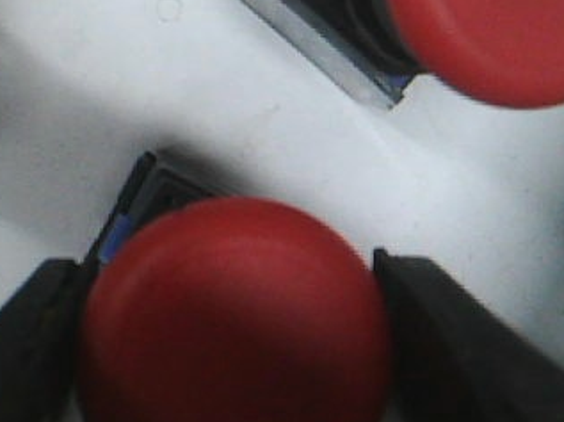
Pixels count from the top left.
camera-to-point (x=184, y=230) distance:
11 centimetres
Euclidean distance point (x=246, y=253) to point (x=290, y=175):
8 centimetres
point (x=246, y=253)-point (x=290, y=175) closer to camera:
point (x=246, y=253)
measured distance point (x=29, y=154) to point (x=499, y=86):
10 centimetres
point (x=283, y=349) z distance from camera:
11 centimetres
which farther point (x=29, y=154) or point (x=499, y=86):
point (x=29, y=154)
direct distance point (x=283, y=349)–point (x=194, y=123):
8 centimetres
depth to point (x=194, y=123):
18 centimetres
